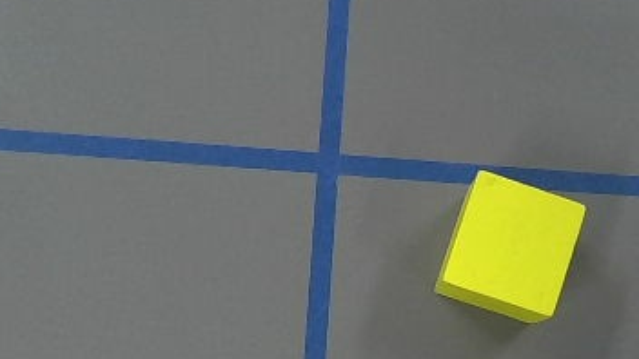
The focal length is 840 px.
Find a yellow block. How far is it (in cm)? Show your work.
Pixel: (514, 238)
Edge pixels: (454, 229), (566, 267)
Size in pixels = √((566 − 454)² + (267 − 229)²) = 118 px
True size ≈ 5.0 cm
Depth = focal length × true size ÷ size in pixels = 840 × 5.0 ÷ 118 = 35.6 cm
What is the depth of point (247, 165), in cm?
39.6
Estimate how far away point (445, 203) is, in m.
0.403
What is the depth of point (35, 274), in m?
0.385
